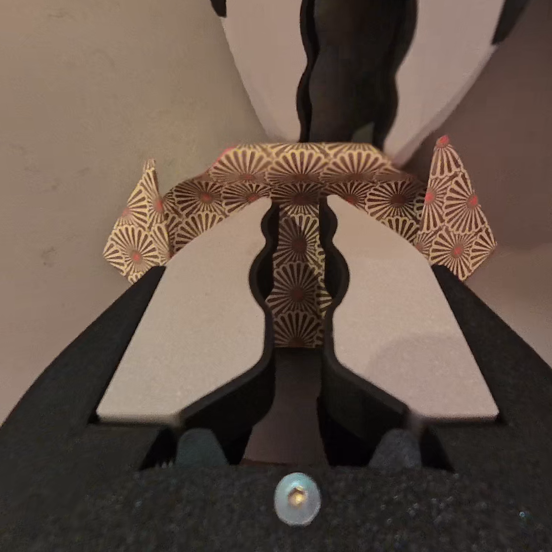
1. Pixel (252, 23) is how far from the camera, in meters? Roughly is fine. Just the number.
0.10
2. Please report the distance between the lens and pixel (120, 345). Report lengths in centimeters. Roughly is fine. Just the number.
8
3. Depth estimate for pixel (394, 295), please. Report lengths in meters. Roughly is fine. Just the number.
0.08
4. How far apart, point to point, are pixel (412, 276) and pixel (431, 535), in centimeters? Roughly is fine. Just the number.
5
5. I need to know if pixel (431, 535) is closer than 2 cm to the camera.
No
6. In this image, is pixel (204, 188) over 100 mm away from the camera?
Yes
